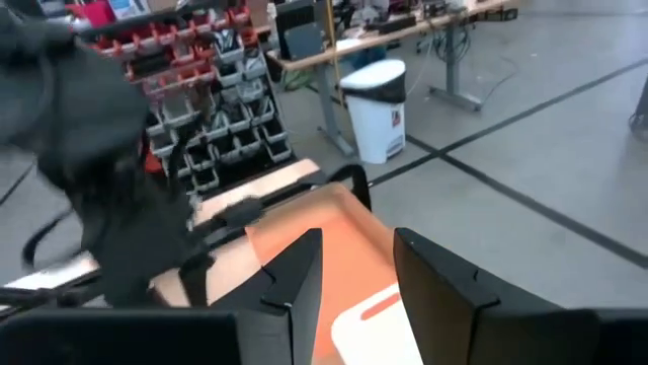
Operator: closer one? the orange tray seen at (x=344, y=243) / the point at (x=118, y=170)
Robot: point at (x=118, y=170)
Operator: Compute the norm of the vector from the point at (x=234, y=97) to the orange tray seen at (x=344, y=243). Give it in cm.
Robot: 180.8
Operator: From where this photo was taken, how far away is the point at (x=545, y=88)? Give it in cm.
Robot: 275.1
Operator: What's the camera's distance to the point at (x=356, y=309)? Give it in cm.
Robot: 36.4
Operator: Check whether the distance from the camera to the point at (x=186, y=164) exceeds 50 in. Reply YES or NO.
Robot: YES
